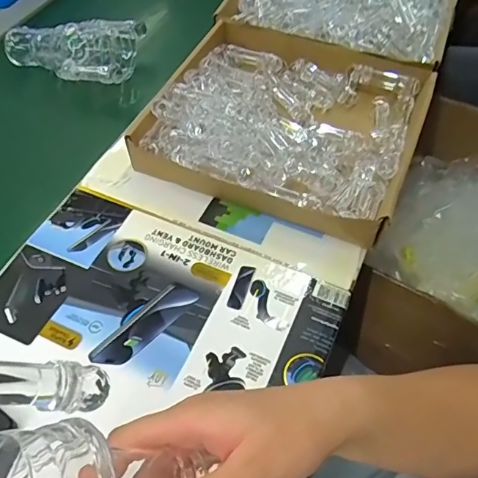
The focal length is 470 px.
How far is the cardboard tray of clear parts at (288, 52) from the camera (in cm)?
58.4
